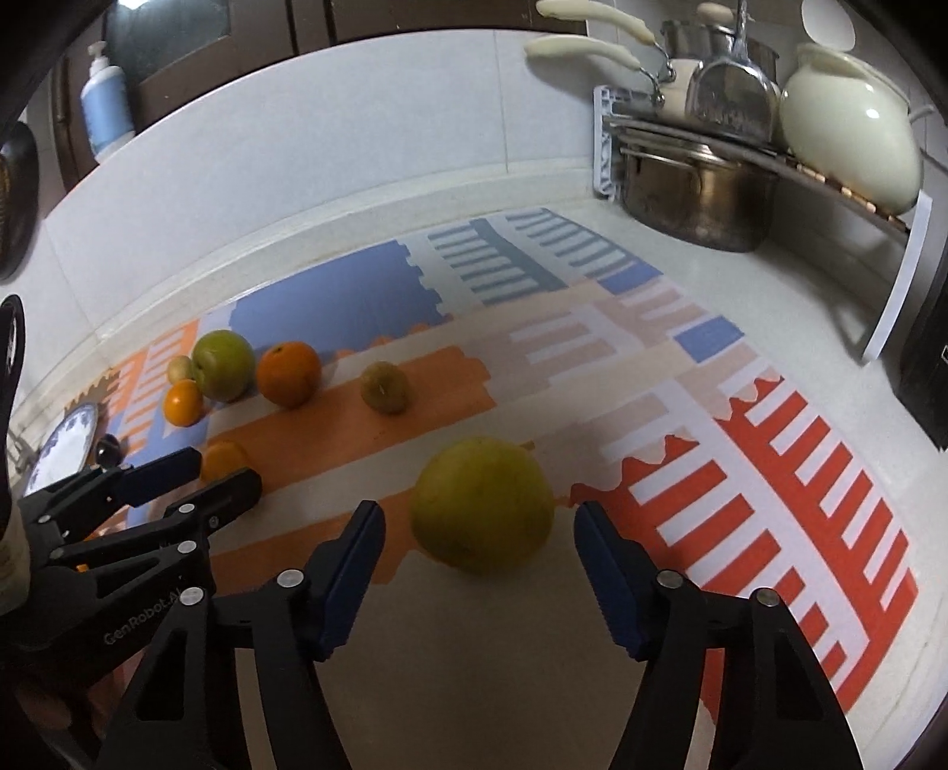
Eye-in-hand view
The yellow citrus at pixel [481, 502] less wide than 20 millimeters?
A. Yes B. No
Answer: B
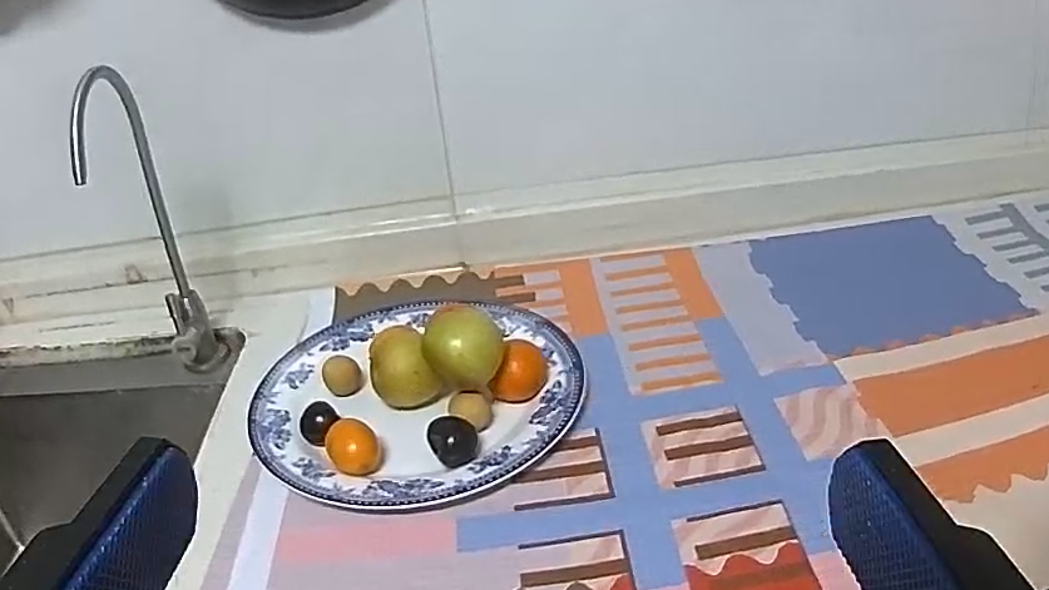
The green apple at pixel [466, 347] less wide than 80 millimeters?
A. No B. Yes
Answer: B
